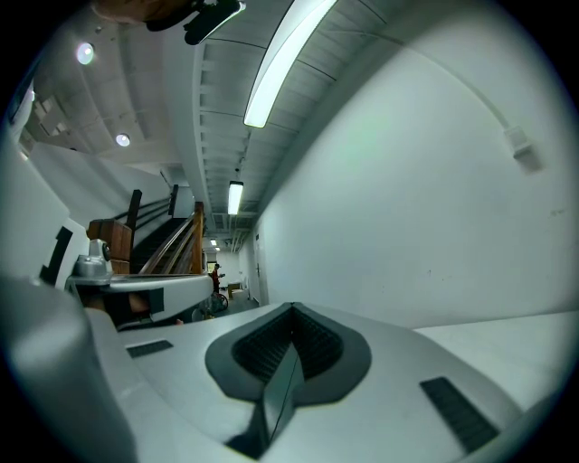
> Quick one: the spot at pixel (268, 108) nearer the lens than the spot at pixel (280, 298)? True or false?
true
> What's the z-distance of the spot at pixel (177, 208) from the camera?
3.7 metres
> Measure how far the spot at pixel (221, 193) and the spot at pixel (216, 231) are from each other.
1.8 metres
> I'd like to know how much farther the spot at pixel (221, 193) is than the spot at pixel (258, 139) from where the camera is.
1.0 metres
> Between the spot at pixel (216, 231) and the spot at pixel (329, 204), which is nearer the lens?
the spot at pixel (329, 204)
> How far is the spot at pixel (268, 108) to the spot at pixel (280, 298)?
2.4 metres
